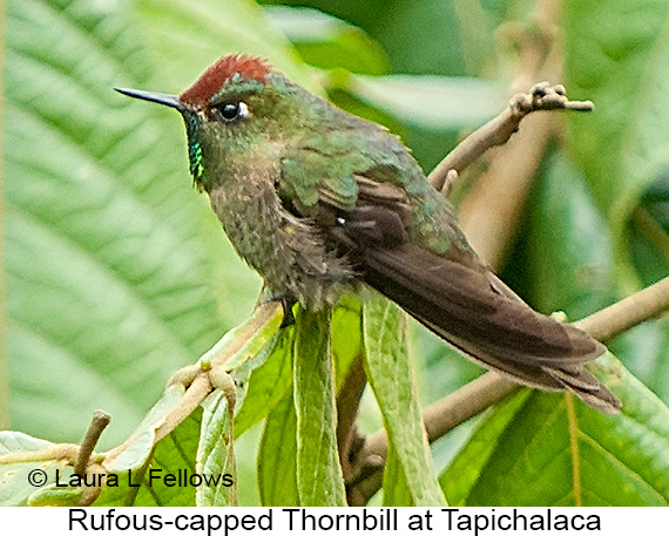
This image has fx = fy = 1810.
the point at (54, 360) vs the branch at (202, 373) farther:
The point at (54, 360).
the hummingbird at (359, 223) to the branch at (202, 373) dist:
2.7 inches.
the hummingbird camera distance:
13.0 inches.
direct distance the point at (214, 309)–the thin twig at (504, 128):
2.3 inches.
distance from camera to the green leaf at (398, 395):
11.4 inches.
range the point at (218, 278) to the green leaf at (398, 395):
1.8 inches.
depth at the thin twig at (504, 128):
12.2 inches.
